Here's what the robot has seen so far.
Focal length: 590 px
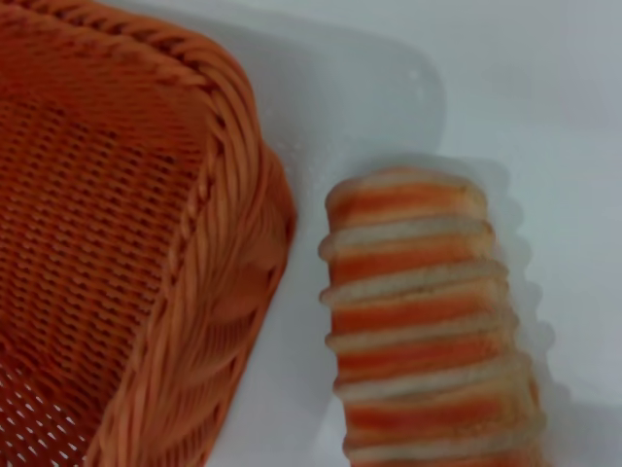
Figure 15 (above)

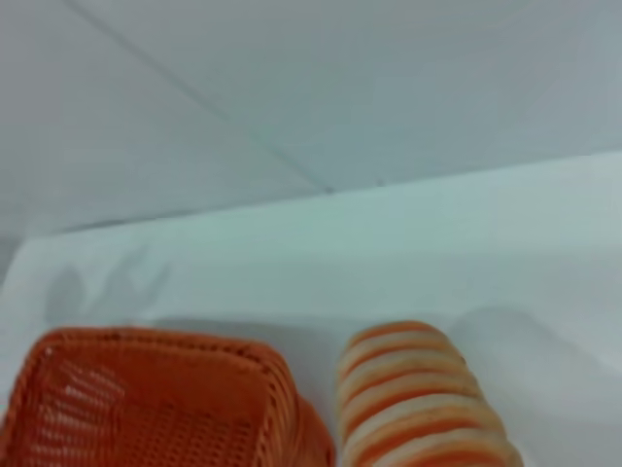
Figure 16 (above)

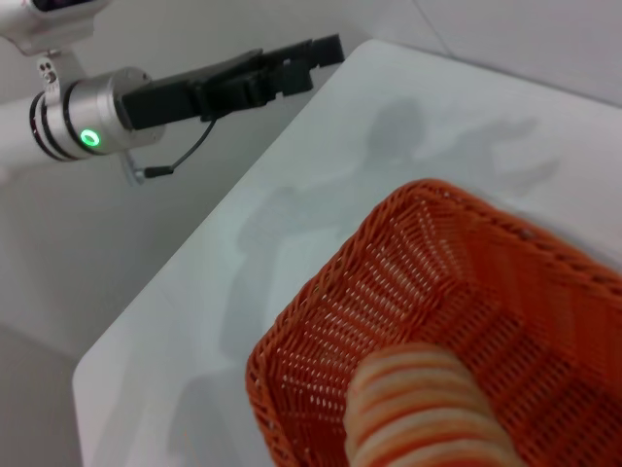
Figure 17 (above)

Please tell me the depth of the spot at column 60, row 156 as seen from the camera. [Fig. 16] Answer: 0.513 metres.
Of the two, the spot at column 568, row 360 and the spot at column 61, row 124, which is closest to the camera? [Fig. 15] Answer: The spot at column 568, row 360.
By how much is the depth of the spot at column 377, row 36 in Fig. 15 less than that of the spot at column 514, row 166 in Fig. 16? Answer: 0.129 metres.
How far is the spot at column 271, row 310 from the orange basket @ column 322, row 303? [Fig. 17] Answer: 0.139 metres.
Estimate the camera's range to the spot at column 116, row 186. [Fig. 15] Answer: 0.348 metres.
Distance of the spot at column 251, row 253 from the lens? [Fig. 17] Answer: 0.649 metres.
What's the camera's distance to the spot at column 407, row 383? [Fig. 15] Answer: 0.241 metres.
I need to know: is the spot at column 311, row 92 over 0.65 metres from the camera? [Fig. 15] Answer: No.
